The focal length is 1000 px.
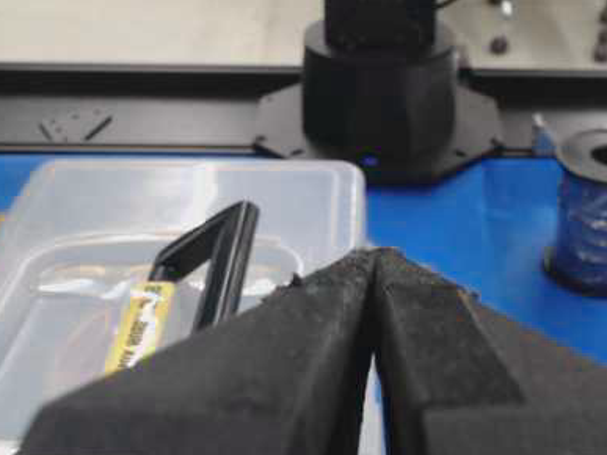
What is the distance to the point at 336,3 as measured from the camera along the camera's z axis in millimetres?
717

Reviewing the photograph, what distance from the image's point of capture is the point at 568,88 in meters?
0.864

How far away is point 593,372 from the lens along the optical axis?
2.89 inches

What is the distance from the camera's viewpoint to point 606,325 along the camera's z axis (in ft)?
0.472

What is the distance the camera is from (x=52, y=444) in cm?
6.2
